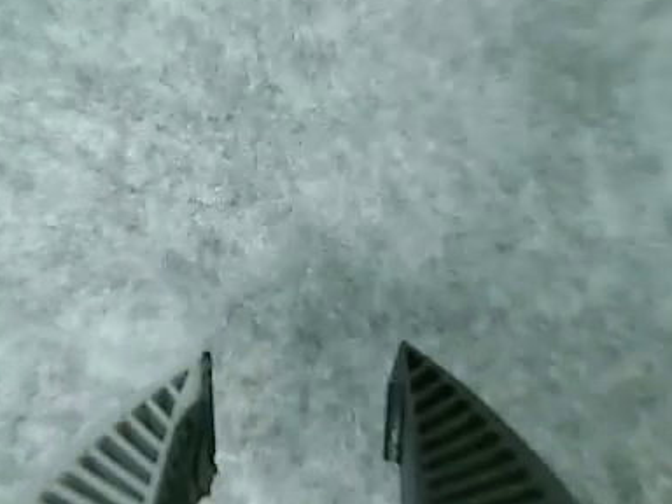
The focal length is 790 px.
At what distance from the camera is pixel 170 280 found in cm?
15.2

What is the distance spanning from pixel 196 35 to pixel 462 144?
5.5cm

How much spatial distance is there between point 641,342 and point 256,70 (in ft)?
0.300

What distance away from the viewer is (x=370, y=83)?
15.4 cm

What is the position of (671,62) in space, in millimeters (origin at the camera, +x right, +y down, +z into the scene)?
(65, -37, 158)

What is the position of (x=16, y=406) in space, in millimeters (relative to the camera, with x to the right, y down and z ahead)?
(-63, 30, 152)

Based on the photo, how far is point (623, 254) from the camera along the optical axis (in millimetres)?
157

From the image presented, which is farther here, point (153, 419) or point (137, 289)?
point (137, 289)

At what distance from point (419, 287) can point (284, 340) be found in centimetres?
2.8

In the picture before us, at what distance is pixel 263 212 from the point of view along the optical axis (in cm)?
15.3

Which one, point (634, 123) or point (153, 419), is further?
point (634, 123)

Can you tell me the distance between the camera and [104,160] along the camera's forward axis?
0.494 feet

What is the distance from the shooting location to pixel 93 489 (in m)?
0.091

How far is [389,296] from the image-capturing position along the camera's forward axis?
15.5cm

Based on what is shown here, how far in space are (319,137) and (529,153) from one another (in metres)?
0.041

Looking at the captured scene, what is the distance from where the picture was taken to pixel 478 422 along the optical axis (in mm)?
105

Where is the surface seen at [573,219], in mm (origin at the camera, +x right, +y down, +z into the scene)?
(46, -6, 157)

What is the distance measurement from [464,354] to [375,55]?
0.061 m

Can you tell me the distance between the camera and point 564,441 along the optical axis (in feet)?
0.513

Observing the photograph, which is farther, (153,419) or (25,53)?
(25,53)

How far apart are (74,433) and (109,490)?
0.066 meters
